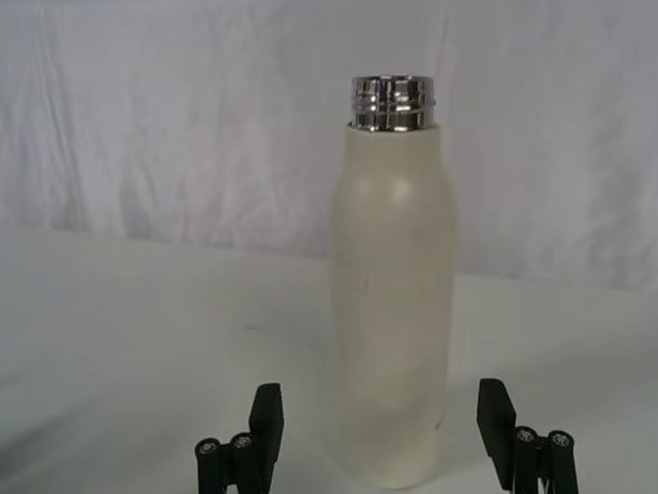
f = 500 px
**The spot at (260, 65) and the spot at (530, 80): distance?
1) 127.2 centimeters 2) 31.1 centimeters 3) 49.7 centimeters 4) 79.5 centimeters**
2)

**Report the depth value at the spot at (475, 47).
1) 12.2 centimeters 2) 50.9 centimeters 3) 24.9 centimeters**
2)

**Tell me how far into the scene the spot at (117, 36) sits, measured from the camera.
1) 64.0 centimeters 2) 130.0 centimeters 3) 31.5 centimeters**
1)

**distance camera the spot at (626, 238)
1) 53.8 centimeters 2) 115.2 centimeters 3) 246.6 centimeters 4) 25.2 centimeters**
1)

